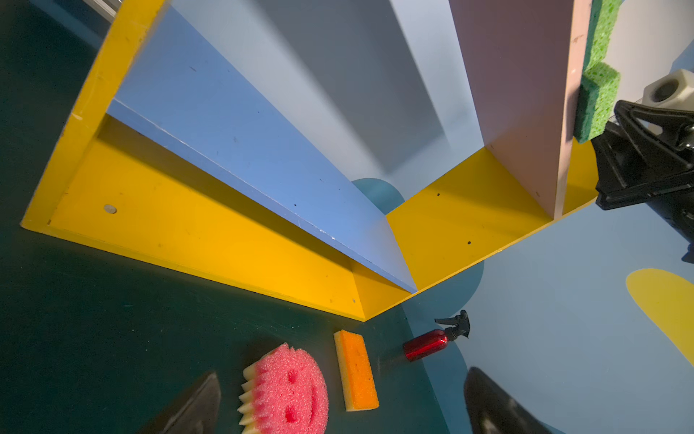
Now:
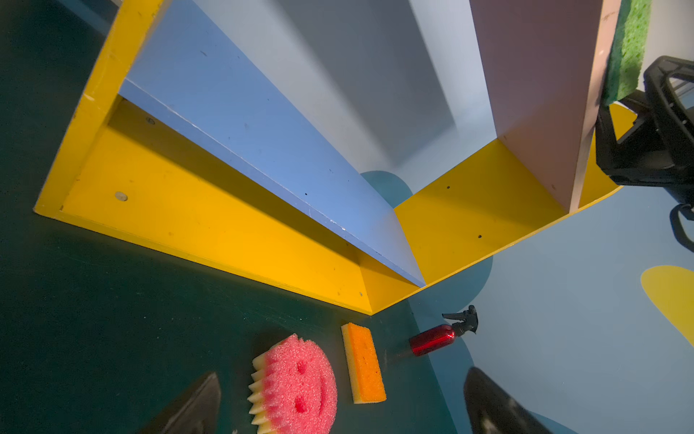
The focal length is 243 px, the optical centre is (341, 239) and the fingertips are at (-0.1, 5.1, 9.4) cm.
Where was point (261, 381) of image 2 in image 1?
[252, 391]
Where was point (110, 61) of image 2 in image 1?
[98, 82]
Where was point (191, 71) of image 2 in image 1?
[180, 88]
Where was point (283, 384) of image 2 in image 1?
[273, 394]
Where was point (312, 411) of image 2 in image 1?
[303, 420]
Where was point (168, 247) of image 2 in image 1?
[158, 259]
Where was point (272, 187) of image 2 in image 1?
[261, 199]
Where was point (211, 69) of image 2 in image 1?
[200, 85]
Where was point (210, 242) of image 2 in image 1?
[201, 252]
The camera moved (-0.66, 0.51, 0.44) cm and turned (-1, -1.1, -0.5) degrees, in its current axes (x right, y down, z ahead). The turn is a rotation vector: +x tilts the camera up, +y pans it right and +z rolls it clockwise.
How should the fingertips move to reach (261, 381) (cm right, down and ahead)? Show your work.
Match in image 1: (252, 391)
Lens distortion: small
Without the rotation = (252, 391) rotated by (1, 1.1, 0.5) degrees = (257, 383)
Parallax in x = 257 - 261 = -4 px, too small to triangulate
Depth by eye ~ 24.7 cm
Right of the camera ~ -8.1 cm
Down from the camera ~ 13.3 cm
From the fingertips = (right, down, depth) - fingertips = (-8.1, 13.3, 24.7) - (-0.1, 5.1, 9.4) = (-8.0, 8.2, 15.3) cm
Would closing now pinch that exact spot? no
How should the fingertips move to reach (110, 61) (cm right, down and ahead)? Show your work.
Match in image 1: (98, 82)
Lens distortion: small
Without the rotation = (98, 82) rotated by (1, 1.1, 0.5) degrees = (106, 77)
Parallax in y = 77 - 61 = 16 px
Pixels from centre = 77 - 239 = -162 px
Depth = (focal length * move down - pixels from centre * move ahead) / parallax = (243 * 0.51 - (-162) * 0.44) / 16 = (123.93 - (-71.28)) / 16 = 195.21 / 16 = 12.2 cm
Right of the camera ~ -11.6 cm
Down from the camera ~ -8.4 cm
From the fingertips = (right, down, depth) - fingertips = (-11.6, -8.4, 12.2) - (-0.1, 5.1, 9.4) = (-11.5, -13.5, 2.8) cm
Would closing now pinch that exact spot? no
